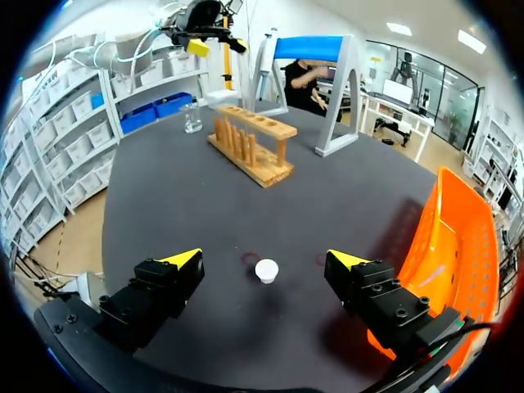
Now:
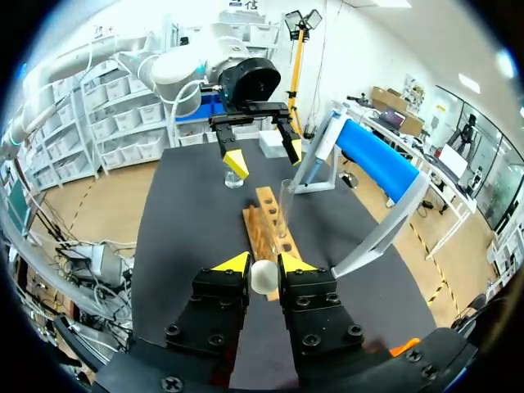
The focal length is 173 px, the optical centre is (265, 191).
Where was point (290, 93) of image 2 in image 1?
[225, 76]
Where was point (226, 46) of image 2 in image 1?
[175, 7]
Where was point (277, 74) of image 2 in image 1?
[219, 4]
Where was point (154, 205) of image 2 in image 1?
[120, 170]
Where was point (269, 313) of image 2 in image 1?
[272, 199]
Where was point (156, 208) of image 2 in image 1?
[122, 171]
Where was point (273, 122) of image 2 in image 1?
[219, 41]
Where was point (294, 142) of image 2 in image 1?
[239, 42]
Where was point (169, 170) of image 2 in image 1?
[130, 146]
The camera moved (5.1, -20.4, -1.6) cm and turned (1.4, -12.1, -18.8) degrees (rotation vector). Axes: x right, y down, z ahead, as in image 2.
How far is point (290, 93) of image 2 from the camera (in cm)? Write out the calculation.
Match in image 1: (225, 76)
Lens distortion: too large to triangulate
Depth by eye ~ 162.2 cm
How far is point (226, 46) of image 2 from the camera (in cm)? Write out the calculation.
Match in image 1: (175, 7)
Lens distortion: too large to triangulate
Depth by eye ~ 23.2 cm
